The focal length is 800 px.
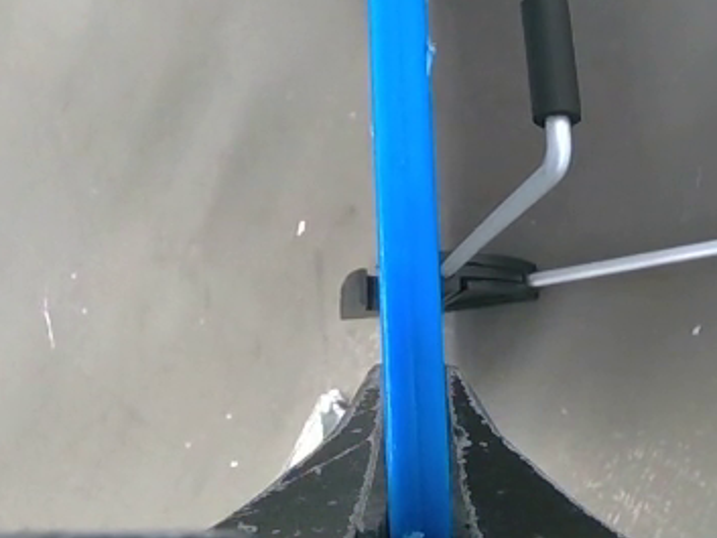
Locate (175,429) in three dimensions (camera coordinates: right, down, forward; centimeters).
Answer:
(-8.4, 7.4, 37.8)

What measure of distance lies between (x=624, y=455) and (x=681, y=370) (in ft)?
0.11

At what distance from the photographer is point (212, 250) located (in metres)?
0.38

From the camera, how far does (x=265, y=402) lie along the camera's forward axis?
0.35m

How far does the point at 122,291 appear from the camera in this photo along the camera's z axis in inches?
16.15

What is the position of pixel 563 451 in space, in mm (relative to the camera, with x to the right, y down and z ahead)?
(69, 62, 263)

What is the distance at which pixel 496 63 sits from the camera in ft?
0.96

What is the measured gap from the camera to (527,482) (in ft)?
0.30

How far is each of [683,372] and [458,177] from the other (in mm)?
109

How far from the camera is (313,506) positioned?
0.284ft

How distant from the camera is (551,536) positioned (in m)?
0.07

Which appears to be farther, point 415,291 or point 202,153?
point 202,153

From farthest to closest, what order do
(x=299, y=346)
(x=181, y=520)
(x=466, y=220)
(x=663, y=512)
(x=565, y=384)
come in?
(x=181, y=520)
(x=299, y=346)
(x=466, y=220)
(x=565, y=384)
(x=663, y=512)

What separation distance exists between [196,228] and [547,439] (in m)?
0.20

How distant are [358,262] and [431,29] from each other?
0.317 ft

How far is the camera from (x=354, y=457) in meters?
0.10

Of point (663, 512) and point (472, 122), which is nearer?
point (663, 512)

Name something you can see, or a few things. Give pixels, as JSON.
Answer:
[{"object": "wire stand", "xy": [687, 88]}]
